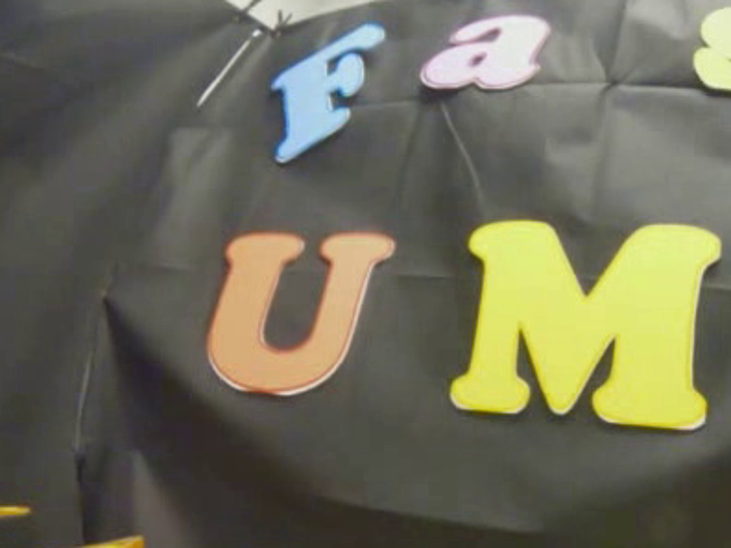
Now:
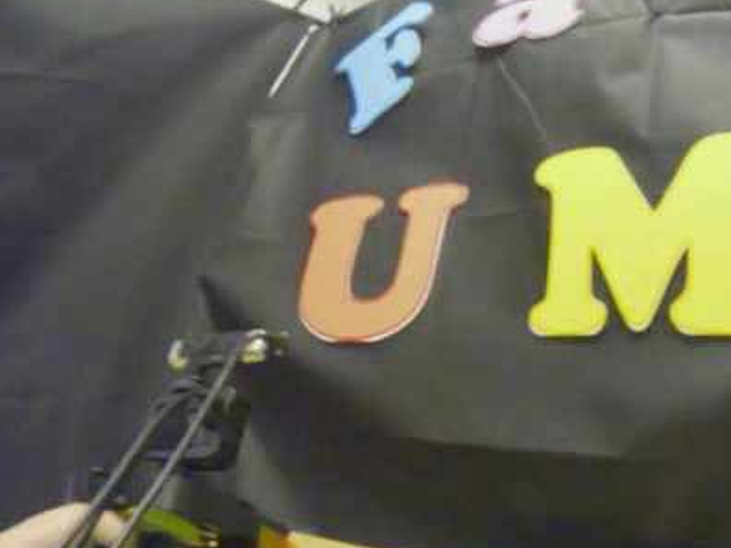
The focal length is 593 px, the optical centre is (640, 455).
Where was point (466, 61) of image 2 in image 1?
[409, 100]
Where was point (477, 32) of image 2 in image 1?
[426, 70]
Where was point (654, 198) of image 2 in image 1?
[587, 284]
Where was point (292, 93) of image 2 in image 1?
[221, 104]
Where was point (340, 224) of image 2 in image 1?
[257, 262]
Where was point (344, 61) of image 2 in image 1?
[281, 78]
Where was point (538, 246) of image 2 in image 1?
[465, 317]
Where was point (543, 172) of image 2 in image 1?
[478, 240]
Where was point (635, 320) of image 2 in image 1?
[558, 403]
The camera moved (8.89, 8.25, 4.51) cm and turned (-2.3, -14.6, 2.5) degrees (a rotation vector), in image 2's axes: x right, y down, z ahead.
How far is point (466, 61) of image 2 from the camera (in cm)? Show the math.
Match in image 1: (409, 100)
Lens distortion: too large to triangulate
Estimated depth ≈ 79.3 cm
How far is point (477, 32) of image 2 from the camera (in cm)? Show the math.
Match in image 1: (426, 70)
Lens distortion: too large to triangulate
Estimated depth ≈ 78.6 cm
